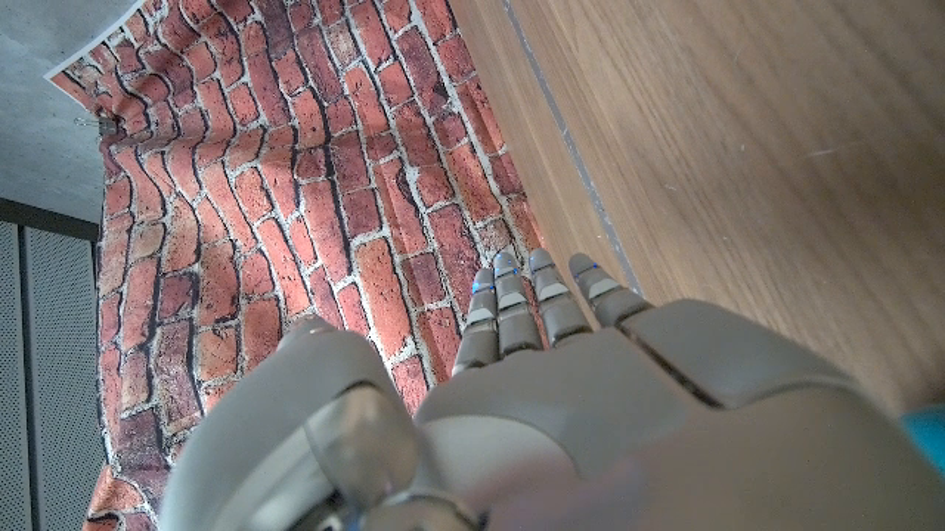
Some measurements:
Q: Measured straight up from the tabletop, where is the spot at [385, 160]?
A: 22.1 centimeters
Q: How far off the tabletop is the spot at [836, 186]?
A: 0.0 centimeters
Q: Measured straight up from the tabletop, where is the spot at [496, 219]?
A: 6.6 centimeters
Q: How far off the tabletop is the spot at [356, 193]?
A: 28.7 centimeters
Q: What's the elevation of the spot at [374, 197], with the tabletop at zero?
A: 25.6 centimeters
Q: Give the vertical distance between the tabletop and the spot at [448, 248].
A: 15.9 centimeters
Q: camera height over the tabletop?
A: 12.2 centimeters
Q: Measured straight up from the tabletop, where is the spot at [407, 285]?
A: 24.0 centimeters
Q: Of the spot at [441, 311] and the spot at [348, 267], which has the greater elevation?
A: the spot at [348, 267]
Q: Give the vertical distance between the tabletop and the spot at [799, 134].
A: 0.0 centimeters
